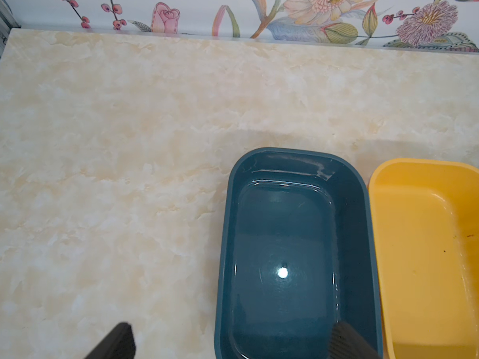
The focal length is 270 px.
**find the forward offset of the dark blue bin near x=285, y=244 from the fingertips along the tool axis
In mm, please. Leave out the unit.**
217

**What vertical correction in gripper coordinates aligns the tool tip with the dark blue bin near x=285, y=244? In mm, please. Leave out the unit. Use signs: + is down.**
130

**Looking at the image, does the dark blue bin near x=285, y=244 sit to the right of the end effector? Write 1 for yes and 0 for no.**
1

